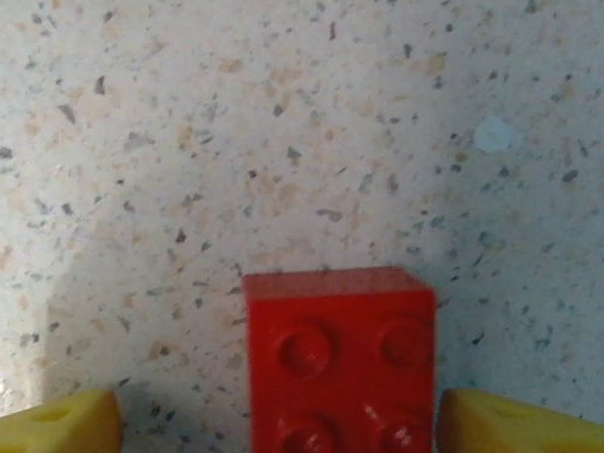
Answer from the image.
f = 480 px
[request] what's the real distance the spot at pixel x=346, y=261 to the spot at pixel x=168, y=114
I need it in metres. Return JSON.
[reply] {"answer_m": 0.045}
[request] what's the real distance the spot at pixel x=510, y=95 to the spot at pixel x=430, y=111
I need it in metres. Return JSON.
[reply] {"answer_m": 0.017}
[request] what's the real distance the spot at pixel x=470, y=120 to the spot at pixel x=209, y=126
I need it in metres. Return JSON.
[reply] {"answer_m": 0.051}
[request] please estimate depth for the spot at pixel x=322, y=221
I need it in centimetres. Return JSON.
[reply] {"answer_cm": 9.5}
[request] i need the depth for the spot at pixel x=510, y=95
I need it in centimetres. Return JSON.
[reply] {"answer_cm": 9.8}
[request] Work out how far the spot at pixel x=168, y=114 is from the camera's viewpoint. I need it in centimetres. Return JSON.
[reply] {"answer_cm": 8.7}
